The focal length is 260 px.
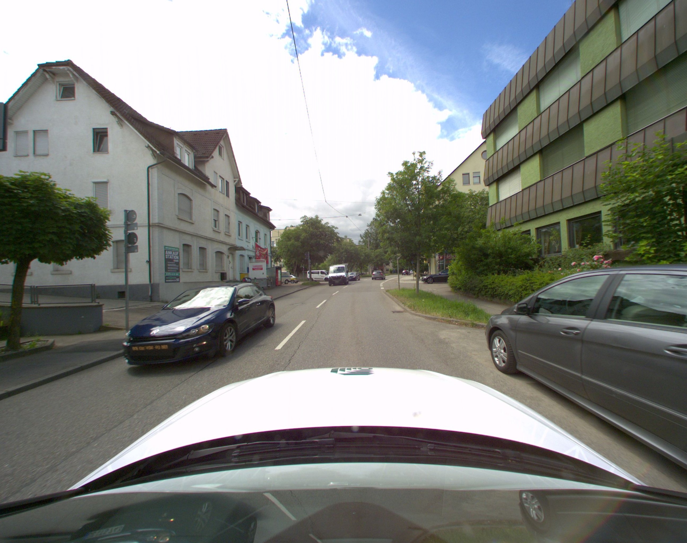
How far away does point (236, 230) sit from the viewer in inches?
892

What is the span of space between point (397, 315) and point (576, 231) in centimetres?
806

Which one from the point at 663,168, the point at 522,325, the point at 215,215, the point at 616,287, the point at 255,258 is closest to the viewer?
the point at 616,287

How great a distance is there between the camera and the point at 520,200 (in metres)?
12.7

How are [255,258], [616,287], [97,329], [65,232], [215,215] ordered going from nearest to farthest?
[616,287] < [65,232] < [97,329] < [215,215] < [255,258]

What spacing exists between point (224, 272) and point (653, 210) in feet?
70.9

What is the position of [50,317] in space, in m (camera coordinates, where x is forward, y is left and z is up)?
(8.06, 9.35, -1.47)

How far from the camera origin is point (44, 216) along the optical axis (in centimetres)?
562

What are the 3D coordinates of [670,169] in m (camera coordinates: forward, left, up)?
(4.58, -5.73, 1.77)

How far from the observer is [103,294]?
43.8 ft

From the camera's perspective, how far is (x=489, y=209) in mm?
15553

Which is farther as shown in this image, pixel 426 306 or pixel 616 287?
pixel 426 306

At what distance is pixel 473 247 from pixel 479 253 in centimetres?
38

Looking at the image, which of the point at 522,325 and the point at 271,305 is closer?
the point at 522,325

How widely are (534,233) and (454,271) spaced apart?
207 inches

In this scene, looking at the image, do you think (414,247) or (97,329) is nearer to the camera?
(97,329)

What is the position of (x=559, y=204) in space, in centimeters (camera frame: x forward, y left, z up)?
(1032, -846, 261)

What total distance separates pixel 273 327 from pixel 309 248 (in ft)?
87.9

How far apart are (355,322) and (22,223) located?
25.0 feet

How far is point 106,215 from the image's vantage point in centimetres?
677

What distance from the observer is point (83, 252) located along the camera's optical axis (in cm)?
705

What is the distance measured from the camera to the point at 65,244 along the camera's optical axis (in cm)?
595

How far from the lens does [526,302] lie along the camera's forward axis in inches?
138
